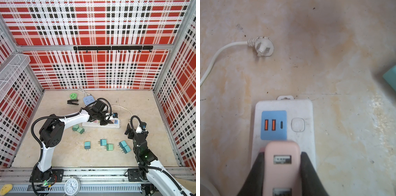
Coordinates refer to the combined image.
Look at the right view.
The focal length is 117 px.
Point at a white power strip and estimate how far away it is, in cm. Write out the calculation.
Position in the image: (304, 109)
Opposite edges: (253, 131), (314, 132)
Apparent size = sqrt((314 - 253)**2 + (132 - 131)**2) = 61 px
Real size ~ 7.6 cm
Depth = focal length * real size / apparent size = 117 * 7.6 / 61 = 14.6 cm
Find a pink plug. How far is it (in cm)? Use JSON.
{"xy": [282, 150], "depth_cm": 8.2}
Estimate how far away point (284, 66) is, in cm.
20.1
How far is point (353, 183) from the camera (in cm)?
13.9
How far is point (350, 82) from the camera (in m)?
0.170
